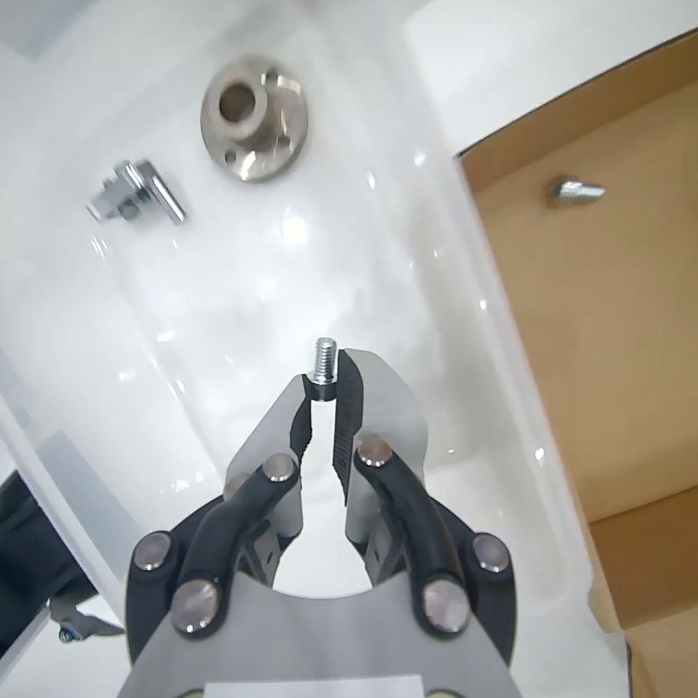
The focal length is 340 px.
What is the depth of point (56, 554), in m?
0.546
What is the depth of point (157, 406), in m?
0.234
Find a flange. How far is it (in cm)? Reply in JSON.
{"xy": [256, 126], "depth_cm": 16.0}
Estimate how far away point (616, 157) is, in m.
0.147
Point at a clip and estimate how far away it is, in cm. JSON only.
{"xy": [134, 196], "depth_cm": 18.5}
